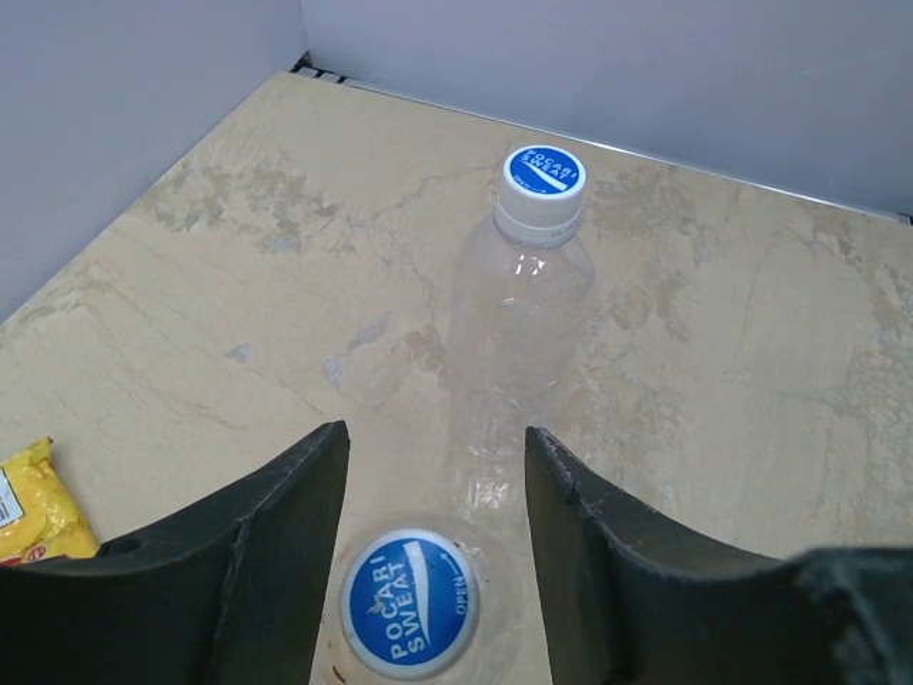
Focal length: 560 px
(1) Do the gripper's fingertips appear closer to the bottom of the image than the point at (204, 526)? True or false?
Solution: False.
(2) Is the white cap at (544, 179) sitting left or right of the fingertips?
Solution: Right, judging by the image.
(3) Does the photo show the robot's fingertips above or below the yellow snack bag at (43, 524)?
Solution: In the photo, the robot's fingertips are above the yellow snack bag at (43, 524).
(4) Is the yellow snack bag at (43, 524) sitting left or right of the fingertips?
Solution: Left, judging by the image.
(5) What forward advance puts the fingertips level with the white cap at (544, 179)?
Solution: 8.9 cm along the approach axis.
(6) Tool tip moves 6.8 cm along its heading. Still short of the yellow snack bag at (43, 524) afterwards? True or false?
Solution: false
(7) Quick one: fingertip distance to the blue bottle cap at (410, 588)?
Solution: Something like 4.0 cm.
